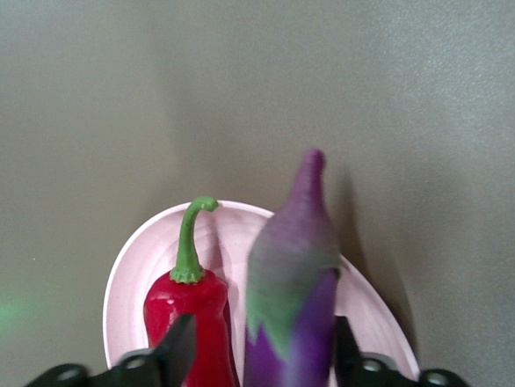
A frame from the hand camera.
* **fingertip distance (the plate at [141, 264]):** 9.4 centimeters
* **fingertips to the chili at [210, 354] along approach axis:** 1.7 centimeters
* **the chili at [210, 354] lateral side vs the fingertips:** Left
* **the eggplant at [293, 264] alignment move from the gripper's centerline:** Right 1.4 centimeters; up 5.0 centimeters
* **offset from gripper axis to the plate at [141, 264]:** Left 7.7 centimeters; up 2.8 centimeters
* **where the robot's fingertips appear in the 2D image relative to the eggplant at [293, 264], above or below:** Below
